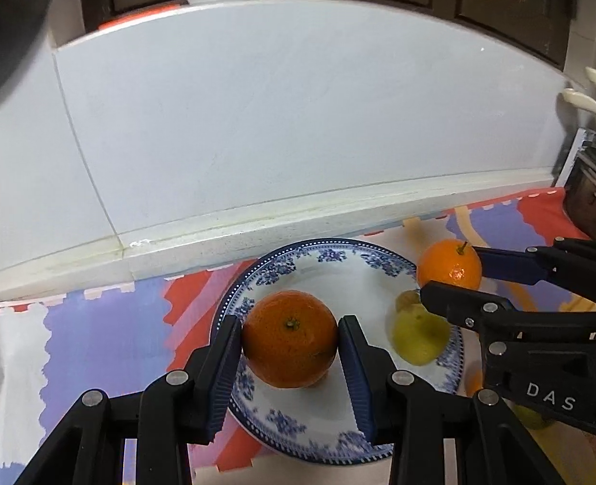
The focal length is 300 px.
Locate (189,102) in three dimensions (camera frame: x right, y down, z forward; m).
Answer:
(-0.082, -0.107, 0.196)

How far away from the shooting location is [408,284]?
277mm

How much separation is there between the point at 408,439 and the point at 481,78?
1.158ft

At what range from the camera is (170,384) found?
0.234 feet

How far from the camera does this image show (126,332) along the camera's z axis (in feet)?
0.776

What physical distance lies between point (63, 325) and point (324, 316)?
0.289m

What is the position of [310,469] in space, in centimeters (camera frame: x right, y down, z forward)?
(1.0, 16.1, 16.4)

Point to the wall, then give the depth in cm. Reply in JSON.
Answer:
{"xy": [293, 114], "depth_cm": 23.1}

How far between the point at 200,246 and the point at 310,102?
0.167m

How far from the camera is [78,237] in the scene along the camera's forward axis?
235 mm

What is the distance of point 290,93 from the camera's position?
0.217m

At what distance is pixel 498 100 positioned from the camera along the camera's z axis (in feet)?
0.896

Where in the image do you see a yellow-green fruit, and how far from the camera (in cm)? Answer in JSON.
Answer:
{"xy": [420, 340], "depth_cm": 20.0}

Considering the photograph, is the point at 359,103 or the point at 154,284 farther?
the point at 154,284

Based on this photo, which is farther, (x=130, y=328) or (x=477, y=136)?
(x=477, y=136)

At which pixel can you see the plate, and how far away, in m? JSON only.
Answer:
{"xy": [331, 443], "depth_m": 0.171}

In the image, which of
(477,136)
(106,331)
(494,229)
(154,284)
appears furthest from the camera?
(494,229)

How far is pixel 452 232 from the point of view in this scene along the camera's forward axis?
345mm

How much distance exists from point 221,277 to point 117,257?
0.110 m

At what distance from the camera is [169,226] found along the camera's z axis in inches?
10.48
